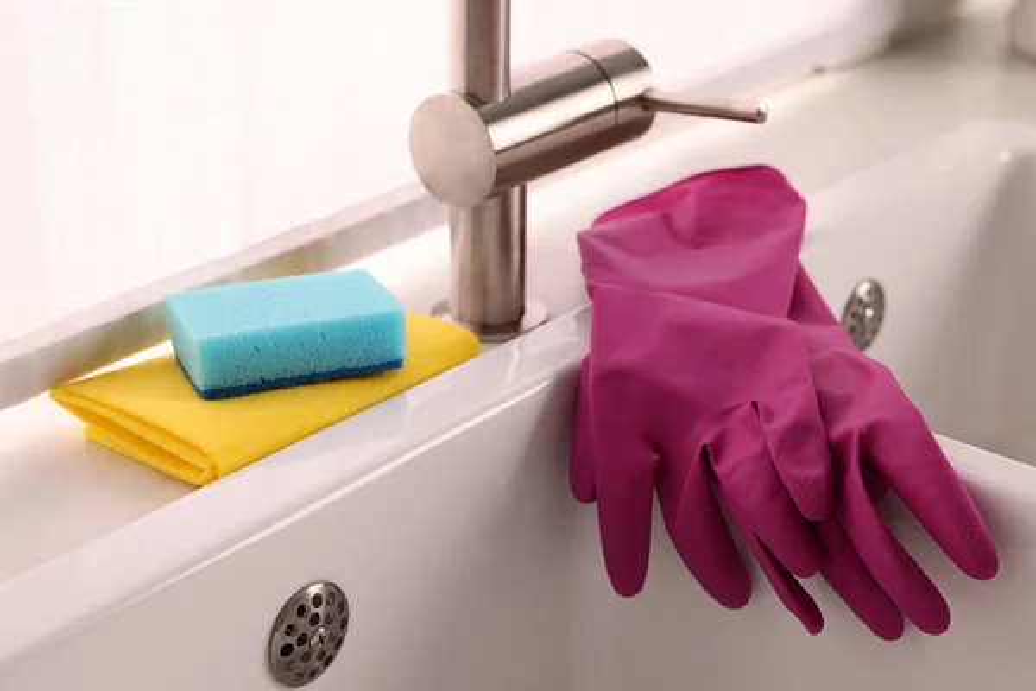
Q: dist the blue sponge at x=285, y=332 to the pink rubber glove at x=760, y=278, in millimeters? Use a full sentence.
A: A string stretched from the blue sponge at x=285, y=332 to the pink rubber glove at x=760, y=278 would measure 209mm.
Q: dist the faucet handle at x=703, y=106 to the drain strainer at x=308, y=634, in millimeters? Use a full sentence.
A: A string stretched from the faucet handle at x=703, y=106 to the drain strainer at x=308, y=634 would measure 276mm.
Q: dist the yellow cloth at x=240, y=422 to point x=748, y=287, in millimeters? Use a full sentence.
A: A string stretched from the yellow cloth at x=240, y=422 to point x=748, y=287 would measure 228mm.
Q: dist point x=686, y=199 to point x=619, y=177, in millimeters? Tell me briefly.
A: A string stretched from point x=686, y=199 to point x=619, y=177 would measure 129mm.
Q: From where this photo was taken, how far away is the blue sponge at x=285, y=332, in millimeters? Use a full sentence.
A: The blue sponge at x=285, y=332 appears at a camera distance of 890mm.
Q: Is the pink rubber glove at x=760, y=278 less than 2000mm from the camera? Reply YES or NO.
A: YES
